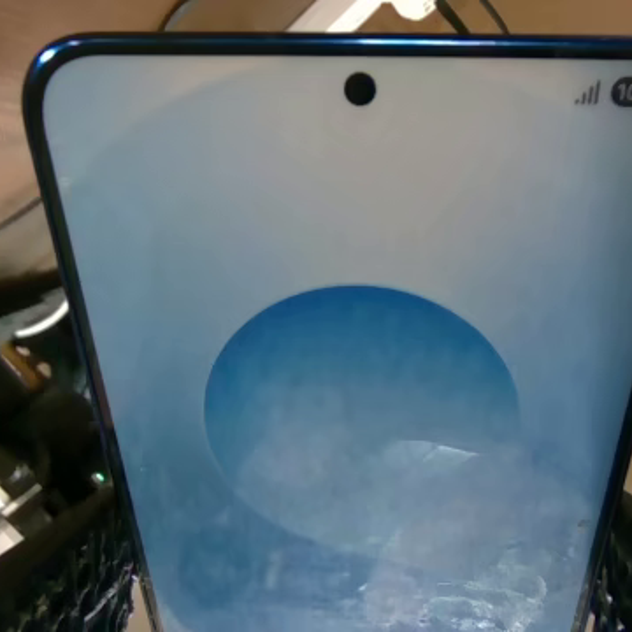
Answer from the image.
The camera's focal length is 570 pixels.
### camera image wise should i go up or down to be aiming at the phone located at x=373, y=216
up

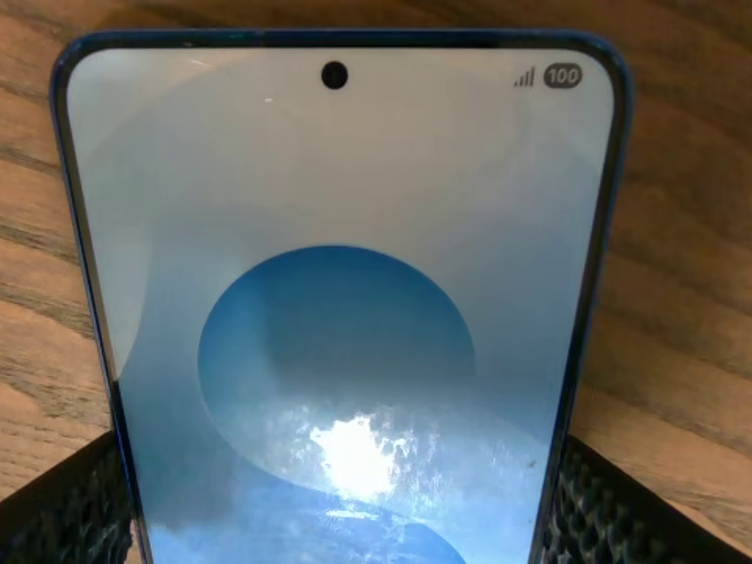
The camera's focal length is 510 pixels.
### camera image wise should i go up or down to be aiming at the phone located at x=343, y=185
up

